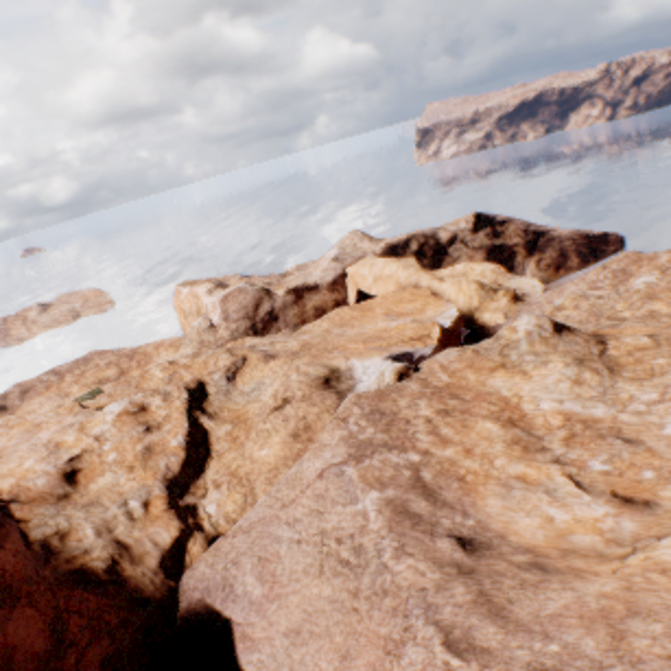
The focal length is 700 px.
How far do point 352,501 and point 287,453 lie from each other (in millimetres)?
9720

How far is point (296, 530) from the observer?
29327 millimetres

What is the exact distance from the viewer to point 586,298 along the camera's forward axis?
5207 centimetres

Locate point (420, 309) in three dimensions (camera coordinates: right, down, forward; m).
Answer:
(6.60, -1.82, 60.07)

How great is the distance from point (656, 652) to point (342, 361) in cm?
2734

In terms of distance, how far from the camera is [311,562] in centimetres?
2725

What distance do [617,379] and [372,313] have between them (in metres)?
26.6

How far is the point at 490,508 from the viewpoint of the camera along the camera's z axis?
88.1 feet

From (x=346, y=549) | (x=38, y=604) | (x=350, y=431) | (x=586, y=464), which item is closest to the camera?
(x=38, y=604)

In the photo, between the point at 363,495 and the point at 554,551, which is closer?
the point at 554,551

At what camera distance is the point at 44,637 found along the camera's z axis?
70.4 ft

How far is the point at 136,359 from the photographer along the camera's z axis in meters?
72.3

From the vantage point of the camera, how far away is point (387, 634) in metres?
21.8

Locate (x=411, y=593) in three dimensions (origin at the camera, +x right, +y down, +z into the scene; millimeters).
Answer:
(2304, 8320, 22306)

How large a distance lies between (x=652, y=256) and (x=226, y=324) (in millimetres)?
38565

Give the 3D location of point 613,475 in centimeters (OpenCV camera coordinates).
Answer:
(1041, 557, 2847)

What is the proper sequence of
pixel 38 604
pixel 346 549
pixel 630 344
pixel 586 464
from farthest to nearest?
1. pixel 630 344
2. pixel 586 464
3. pixel 346 549
4. pixel 38 604

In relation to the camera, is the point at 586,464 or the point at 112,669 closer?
the point at 112,669

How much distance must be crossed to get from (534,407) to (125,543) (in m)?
20.6

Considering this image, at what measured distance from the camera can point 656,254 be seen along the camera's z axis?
199 feet

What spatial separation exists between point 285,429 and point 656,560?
21454mm

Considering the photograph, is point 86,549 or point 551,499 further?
point 86,549

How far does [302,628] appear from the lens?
24.4 m
